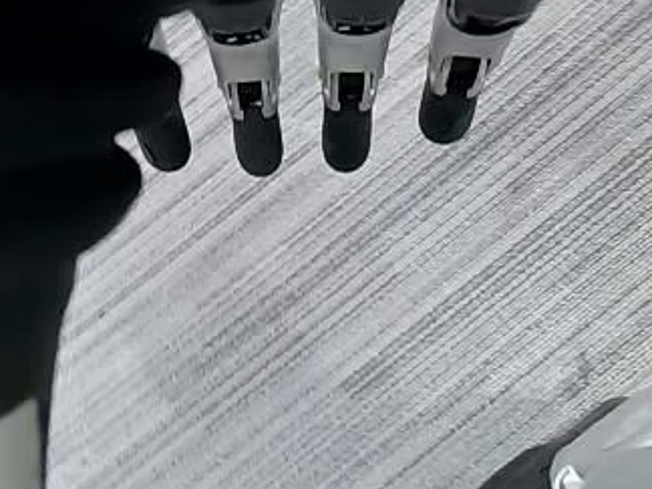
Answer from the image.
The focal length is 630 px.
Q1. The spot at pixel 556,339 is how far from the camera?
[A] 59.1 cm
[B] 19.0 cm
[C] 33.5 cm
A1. [A] 59.1 cm

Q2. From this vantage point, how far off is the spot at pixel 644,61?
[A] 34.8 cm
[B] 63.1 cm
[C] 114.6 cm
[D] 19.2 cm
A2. [B] 63.1 cm

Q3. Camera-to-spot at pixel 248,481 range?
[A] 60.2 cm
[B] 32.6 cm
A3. [A] 60.2 cm

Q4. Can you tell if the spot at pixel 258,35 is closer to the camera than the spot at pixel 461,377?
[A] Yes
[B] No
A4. [A] Yes

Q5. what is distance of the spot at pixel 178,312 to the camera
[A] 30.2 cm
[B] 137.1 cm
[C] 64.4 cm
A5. [C] 64.4 cm

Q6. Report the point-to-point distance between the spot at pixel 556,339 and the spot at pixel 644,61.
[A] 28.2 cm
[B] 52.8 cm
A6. [A] 28.2 cm

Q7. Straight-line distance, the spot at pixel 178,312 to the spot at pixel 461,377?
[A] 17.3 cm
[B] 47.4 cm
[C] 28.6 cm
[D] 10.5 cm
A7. [C] 28.6 cm

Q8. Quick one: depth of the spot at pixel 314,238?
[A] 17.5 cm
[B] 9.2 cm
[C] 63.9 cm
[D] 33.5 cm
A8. [C] 63.9 cm

